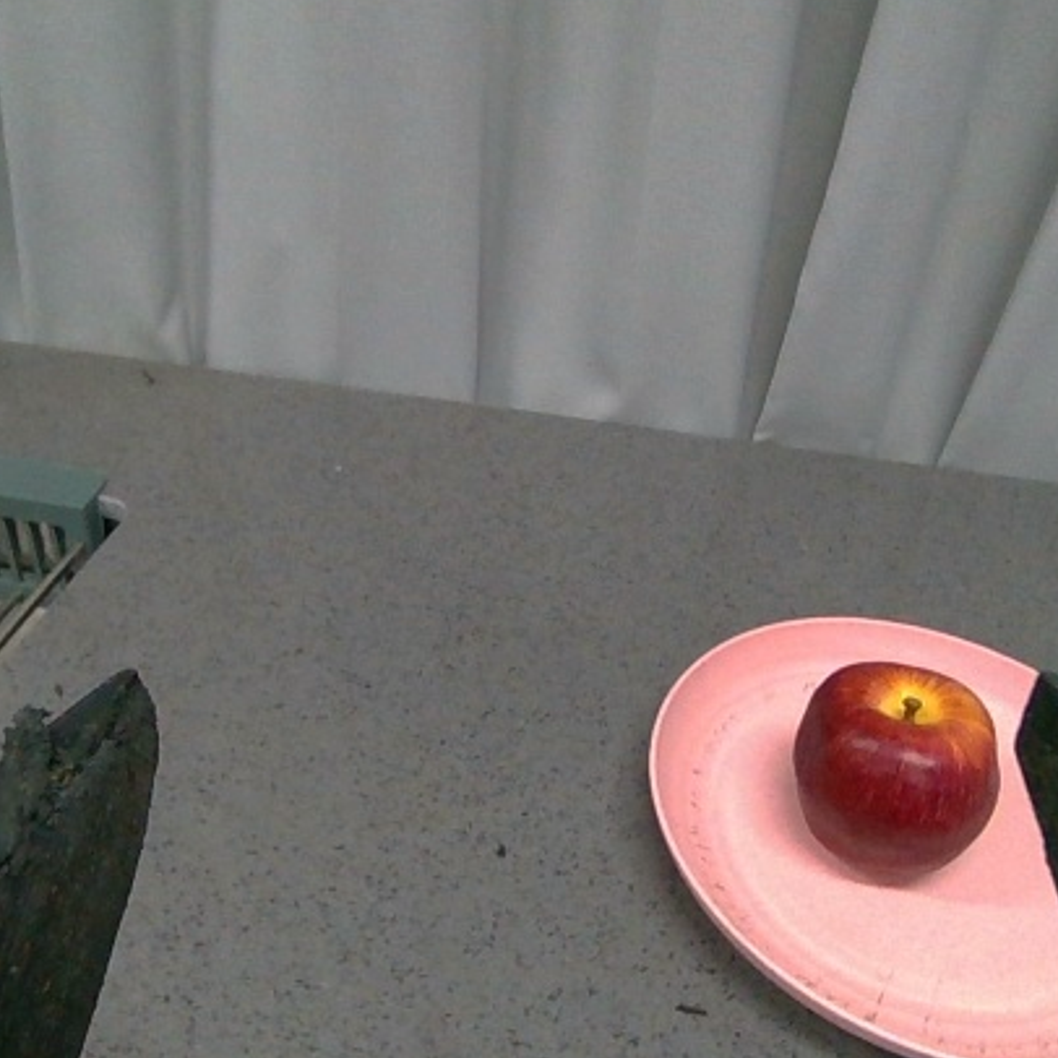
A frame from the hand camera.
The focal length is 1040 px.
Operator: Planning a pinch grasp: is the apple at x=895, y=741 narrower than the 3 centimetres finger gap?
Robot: No.
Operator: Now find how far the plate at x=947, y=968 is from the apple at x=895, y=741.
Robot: Approx. 8.9 centimetres.
